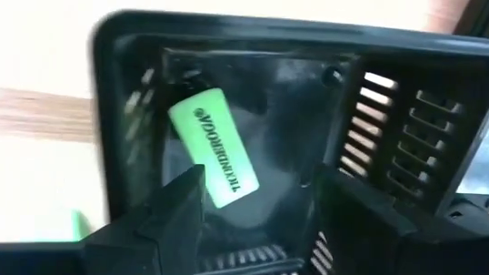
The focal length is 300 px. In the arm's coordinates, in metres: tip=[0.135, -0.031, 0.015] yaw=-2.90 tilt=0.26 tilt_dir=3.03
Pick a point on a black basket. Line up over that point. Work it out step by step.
Black basket: at (370, 100)
Going straight down, the gripper lands at: (248, 149)
Gap right in the picture ~ 0.050 m
Gap up in the picture ~ 0.022 m
Picture right, in the arm's axes = (cos(yaw), sin(yaw)) = (cos(-2.90), sin(-2.90)) = (-0.971, -0.239)
Picture up, in the arm's axes = (-sin(yaw), cos(yaw)) = (0.239, -0.971)
Move = gap right * picture right + gap up * picture up = 0.050 * (-0.971, -0.239) + 0.022 * (0.239, -0.971) = (-0.043, -0.033) m
New position = tip + move = (0.135, -0.031) + (-0.043, -0.033) = (0.092, -0.064) m
Length of the move = sqrt((-0.043)**2 + (-0.033)**2) = 0.054 m
Lined up already (within 0.02 m)? 0.054 >= 0.02, so no
